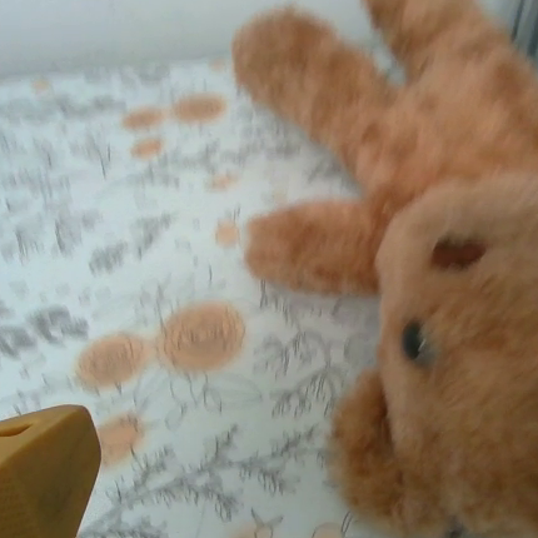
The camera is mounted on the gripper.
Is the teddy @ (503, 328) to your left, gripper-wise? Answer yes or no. No.
